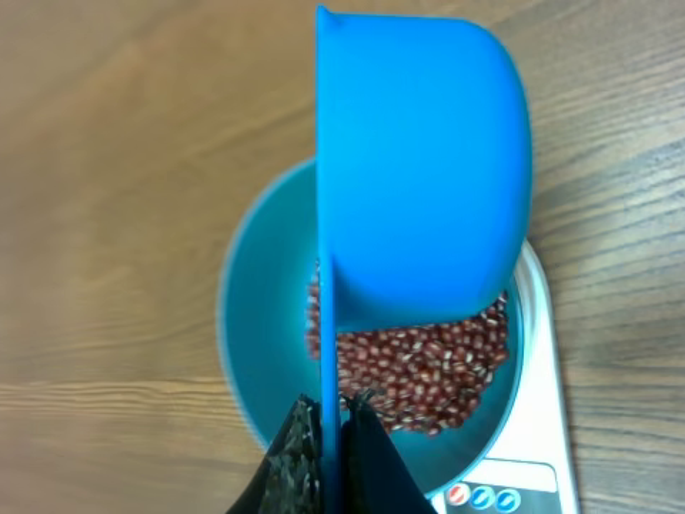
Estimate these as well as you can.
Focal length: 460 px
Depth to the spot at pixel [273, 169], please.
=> 0.387 m
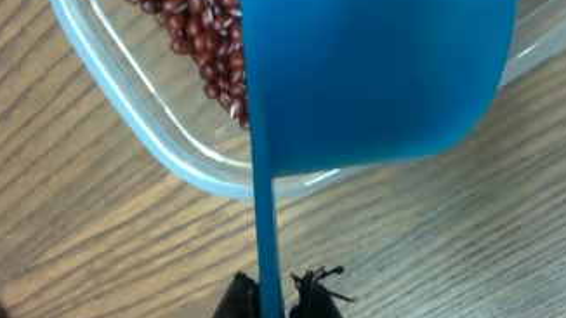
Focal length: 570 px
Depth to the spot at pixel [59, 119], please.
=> 0.248 m
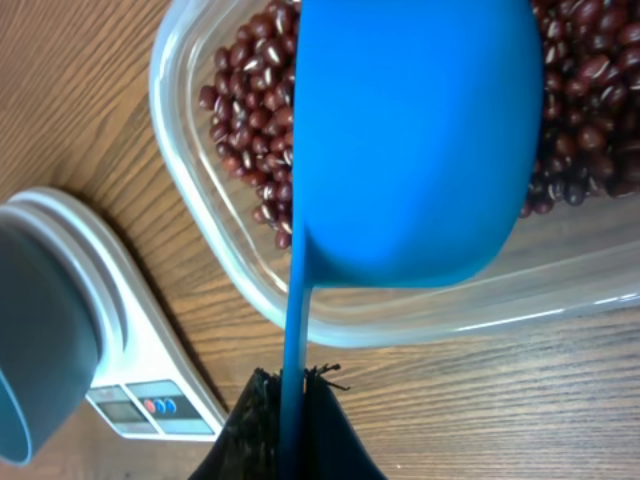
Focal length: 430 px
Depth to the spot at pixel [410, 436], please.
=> 0.238 m
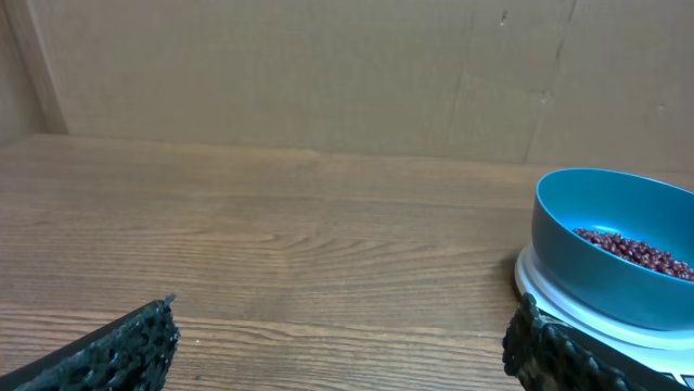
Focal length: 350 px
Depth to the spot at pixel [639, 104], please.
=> 0.568 m
